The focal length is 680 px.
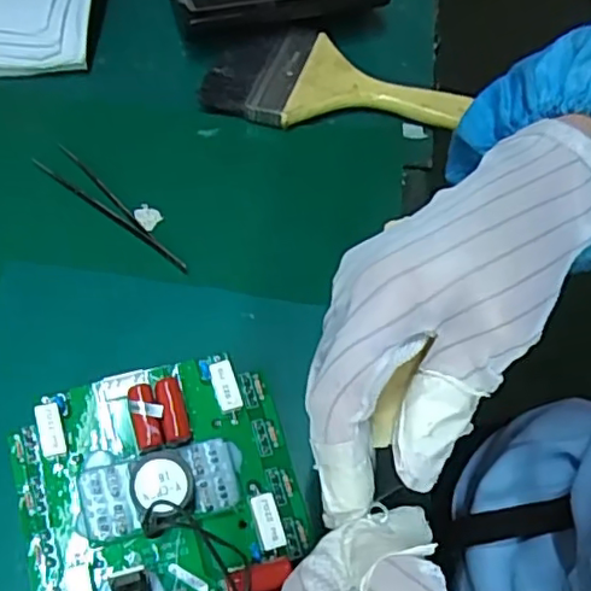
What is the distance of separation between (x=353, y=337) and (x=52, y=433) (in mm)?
136

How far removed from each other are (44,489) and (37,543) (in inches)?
0.86

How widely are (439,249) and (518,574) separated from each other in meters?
0.228

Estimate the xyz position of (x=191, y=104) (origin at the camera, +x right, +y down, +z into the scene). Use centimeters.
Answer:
(-7.1, -12.9, 46.4)

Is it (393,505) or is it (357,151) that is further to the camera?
(357,151)

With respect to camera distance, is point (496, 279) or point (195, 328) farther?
point (195, 328)

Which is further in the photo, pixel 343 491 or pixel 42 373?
pixel 42 373

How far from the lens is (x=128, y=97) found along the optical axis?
0.466 meters

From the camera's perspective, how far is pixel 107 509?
0.882 ft

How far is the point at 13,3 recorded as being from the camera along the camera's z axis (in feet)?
1.527

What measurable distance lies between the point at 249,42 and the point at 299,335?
0.746ft

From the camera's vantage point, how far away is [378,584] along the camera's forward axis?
0.196 meters

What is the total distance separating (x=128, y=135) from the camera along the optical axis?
44.7cm

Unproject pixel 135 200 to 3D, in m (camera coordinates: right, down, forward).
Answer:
(-0.099, -0.058, 0.415)

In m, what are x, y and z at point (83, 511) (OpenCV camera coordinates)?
(-0.087, 0.089, 0.268)

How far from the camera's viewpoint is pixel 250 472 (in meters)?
0.290

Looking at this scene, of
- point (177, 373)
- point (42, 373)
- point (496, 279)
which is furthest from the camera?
point (42, 373)

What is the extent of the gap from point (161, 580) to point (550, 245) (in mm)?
195

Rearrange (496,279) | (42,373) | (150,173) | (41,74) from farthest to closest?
(41,74) > (150,173) > (42,373) > (496,279)

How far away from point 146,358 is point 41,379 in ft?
0.185

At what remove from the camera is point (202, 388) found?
0.986 ft

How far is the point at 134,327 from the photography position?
372 mm

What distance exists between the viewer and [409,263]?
233 mm
